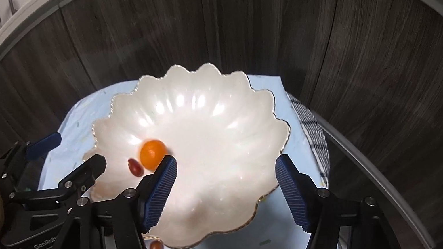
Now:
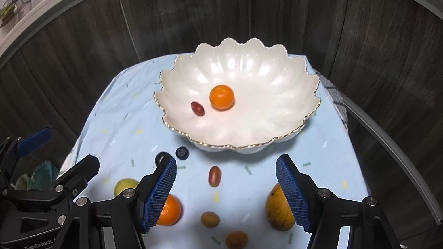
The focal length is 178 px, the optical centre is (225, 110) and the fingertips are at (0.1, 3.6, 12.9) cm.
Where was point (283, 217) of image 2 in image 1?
out of view
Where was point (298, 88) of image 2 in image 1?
[262, 135]
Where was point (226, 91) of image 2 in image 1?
[157, 149]
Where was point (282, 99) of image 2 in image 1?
[240, 149]
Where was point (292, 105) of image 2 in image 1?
[252, 162]
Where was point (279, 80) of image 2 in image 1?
[238, 121]
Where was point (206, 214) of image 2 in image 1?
out of view
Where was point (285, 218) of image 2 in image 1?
out of view
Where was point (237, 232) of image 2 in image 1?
out of view
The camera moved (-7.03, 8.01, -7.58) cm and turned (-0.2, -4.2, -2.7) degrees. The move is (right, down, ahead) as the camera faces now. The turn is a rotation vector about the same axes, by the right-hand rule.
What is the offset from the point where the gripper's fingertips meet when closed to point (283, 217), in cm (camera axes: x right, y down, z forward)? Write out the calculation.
Same point in image 1: out of view, so can't triangulate
Depth ≈ 17.3 cm
Right of the camera ≈ 6.7 cm
Down from the camera ≈ 12.6 cm
From the fingertips = (right, down, depth) − fingertips = (6.7, 12.6, 17.3) − (0.1, 3.6, 12.9) = (6.6, 9.0, 4.4) cm
If I closed now, would that point be between the fingertips? no
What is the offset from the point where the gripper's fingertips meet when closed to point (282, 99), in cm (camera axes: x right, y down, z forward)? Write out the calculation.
Same point in image 1: (240, 149)
Lens distortion: small
Without the rotation = (240, 149) rotated by (0.2, 4.2, 2.7) degrees = (251, 150)
Parallax in y = 150 − 99 = 51 px
Pixels from centre = 150 − 110 = 40 px
Depth = (focal length × move down − pixels from centre × move ahead) / parallax = (178 × 8.01 − 40 × (-7.58)) / 51 = (1425.78 − (-303.2)) / 51 = 1728.98 / 51 = 33.9 cm
Right of the camera ≈ 11.2 cm
Down from the camera ≈ -2.2 cm
From the fingertips = (right, down, depth) − fingertips = (11.2, -2.2, 33.9) − (0.1, 3.6, 12.9) = (11.1, -5.8, 21.0) cm
If I closed now, would that point be between the fingertips? no
